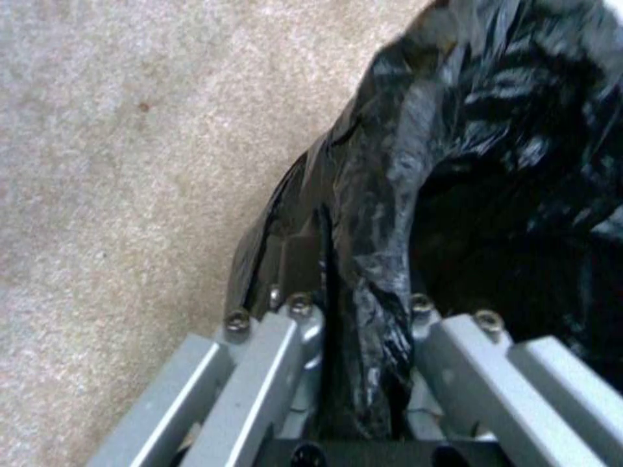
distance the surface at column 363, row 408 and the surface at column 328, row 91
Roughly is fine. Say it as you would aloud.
three hundred seventy-five millimetres
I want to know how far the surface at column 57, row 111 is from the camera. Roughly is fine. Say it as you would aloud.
two hundred seventy-six millimetres
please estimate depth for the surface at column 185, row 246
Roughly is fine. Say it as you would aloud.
three hundred six millimetres
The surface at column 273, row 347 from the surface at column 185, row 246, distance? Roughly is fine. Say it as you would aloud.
two hundred fifty-three millimetres
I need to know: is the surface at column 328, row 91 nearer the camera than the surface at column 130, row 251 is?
no
